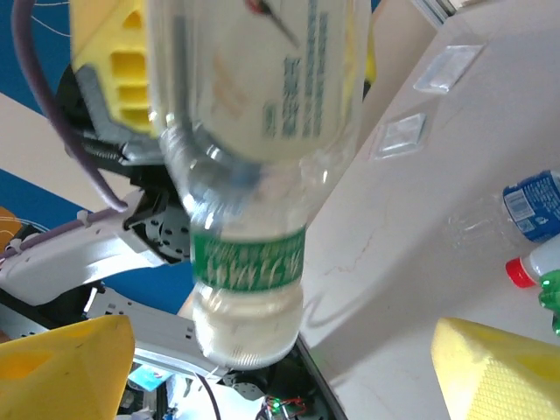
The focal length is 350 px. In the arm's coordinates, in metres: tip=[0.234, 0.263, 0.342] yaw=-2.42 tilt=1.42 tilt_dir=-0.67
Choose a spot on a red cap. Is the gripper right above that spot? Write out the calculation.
Red cap: at (516, 271)
Where the gripper would land: below the picture
Offset right in the picture ~ 0.011 m
Offset up in the picture ~ 0.176 m
Picture right, in the arm's axes = (cos(yaw), sin(yaw)) = (cos(-2.42), sin(-2.42)) = (-0.751, -0.661)
Picture up, in the arm's axes = (-sin(yaw), cos(yaw)) = (0.661, -0.751)
Move = offset right * picture right + offset up * picture up = 0.011 * (-0.751, -0.661) + 0.176 * (0.661, -0.751) = (0.108, -0.139) m
New position = tip + move = (0.234, 0.263) + (0.108, -0.139) = (0.342, 0.124) m
Length of the move = sqrt(0.108**2 + (-0.139)**2) = 0.176 m
Lined up (within 0.02 m)? 0.176 >= 0.02, so no
